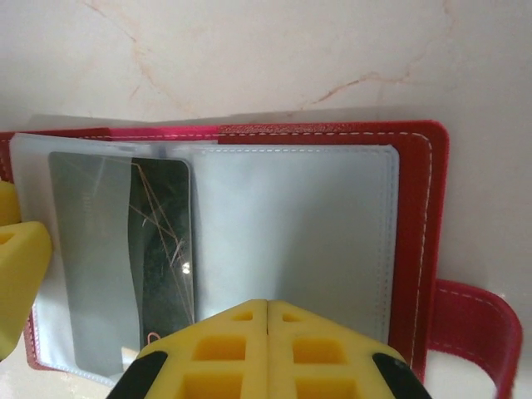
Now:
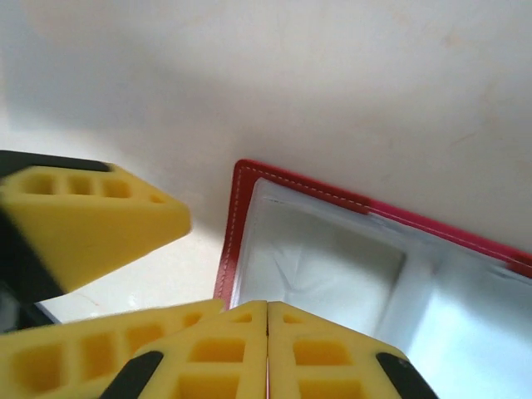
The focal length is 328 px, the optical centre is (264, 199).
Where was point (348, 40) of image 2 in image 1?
[26, 24]
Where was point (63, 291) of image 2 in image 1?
out of view
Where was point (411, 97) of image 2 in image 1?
[88, 66]
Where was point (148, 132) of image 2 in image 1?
out of view
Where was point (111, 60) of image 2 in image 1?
out of view
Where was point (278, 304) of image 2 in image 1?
on the gripper
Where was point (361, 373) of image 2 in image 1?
on the gripper
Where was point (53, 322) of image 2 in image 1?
out of view
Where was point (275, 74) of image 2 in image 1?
out of view
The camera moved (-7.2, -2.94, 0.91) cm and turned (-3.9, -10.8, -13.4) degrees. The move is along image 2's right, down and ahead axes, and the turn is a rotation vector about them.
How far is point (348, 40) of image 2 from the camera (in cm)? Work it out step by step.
Same point in image 1: (26, 24)
Lens distortion: small
With the camera's turn undone = (26, 24) rotated by (3.9, 10.8, 13.4) degrees = (146, -28)
Shift in x = 146 - 348 = -202 px
Pixels from centre = 146 - 264 = -118 px
Depth = (focal length · move right - pixels from centre · move ahead) / shift = (328 · (-7.2) - (-118) · 0.91) / (-202) = (-2361.6 - (-107.38)) / (-202) = -2254.22 / (-202) = 11.2 cm
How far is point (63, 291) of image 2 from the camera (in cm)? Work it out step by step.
Same point in image 1: out of view, so can't triangulate
Depth by eye ≈ 13.7 cm
